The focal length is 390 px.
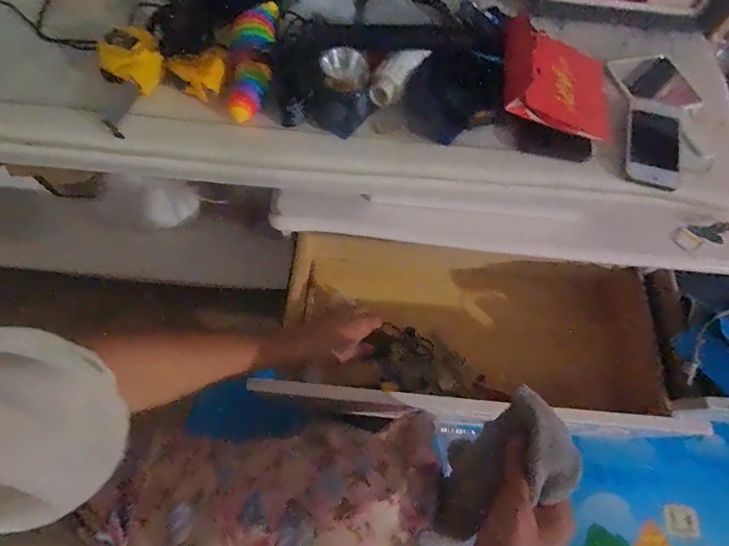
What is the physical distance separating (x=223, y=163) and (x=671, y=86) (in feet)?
1.751

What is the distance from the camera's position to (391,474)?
33.3 centimetres

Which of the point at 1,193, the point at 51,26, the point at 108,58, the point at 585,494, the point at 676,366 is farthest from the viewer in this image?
the point at 585,494

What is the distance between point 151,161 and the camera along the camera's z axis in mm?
423

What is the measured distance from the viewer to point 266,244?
78.8 cm

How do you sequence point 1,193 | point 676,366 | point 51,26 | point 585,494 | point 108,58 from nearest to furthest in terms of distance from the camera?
point 108,58, point 51,26, point 676,366, point 1,193, point 585,494

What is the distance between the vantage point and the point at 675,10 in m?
0.502

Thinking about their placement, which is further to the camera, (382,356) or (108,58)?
(382,356)

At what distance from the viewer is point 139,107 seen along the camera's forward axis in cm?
42.0

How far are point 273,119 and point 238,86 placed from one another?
48 millimetres

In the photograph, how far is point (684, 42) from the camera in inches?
19.36

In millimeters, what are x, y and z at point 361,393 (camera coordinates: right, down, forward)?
(-4, 150, 489)

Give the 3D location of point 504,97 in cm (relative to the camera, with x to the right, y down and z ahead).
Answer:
(14.9, -18.6, 41.8)

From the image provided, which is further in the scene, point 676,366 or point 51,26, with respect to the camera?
point 676,366

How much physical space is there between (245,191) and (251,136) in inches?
12.32

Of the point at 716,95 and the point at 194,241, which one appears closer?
the point at 716,95

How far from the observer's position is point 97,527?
340 mm

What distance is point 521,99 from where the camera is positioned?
395 mm

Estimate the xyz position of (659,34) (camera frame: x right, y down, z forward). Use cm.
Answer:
(37.2, -30.1, 49.6)

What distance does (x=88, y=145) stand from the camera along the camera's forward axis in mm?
400

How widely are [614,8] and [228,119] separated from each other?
0.503 meters

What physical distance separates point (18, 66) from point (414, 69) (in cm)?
43.9

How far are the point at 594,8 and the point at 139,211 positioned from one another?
0.794 m
